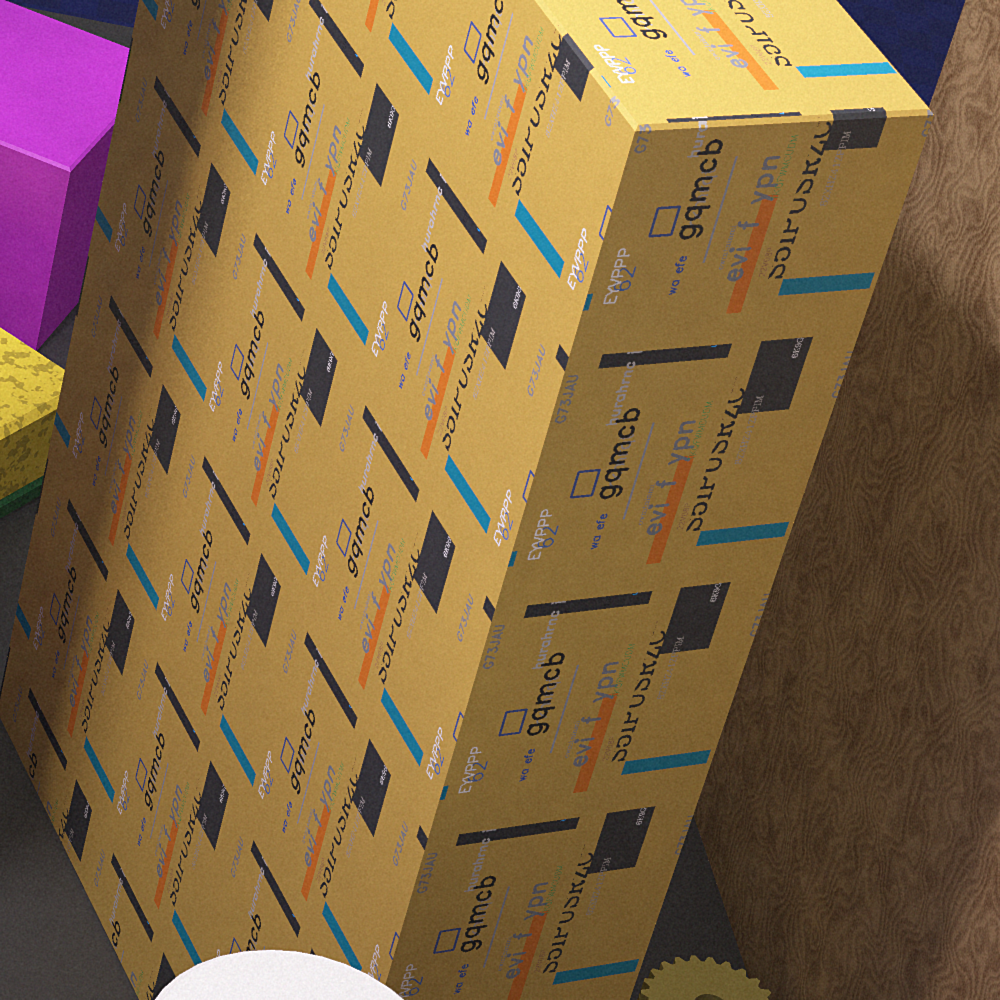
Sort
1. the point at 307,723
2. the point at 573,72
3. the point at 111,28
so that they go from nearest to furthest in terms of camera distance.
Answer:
1. the point at 573,72
2. the point at 307,723
3. the point at 111,28

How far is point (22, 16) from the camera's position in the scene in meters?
1.116

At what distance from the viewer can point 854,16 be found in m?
2.703

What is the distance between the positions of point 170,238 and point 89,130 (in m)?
0.231

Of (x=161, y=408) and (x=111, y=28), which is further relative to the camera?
(x=111, y=28)

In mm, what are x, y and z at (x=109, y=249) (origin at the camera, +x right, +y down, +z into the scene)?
(-86, -55, 886)

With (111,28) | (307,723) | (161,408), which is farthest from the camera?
(111,28)

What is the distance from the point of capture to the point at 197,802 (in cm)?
87.0

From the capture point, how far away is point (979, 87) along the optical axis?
0.861 metres

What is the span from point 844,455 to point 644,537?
0.628 feet

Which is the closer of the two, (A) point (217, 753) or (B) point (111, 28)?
(A) point (217, 753)

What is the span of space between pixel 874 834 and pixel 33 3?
167.0 cm

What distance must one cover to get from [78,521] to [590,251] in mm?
257

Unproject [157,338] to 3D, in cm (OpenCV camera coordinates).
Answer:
(-7.4, -3.5, 86.7)

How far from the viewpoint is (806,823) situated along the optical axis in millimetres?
934

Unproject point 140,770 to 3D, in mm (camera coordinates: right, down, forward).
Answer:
(-80, 60, 898)

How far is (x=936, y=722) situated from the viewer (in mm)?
865

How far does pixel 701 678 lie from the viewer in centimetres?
77.3

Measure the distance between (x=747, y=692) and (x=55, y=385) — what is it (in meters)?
0.199

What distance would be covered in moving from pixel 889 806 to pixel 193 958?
156 mm

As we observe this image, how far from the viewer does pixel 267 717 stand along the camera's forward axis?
2.731ft

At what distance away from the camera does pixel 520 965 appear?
2.648ft
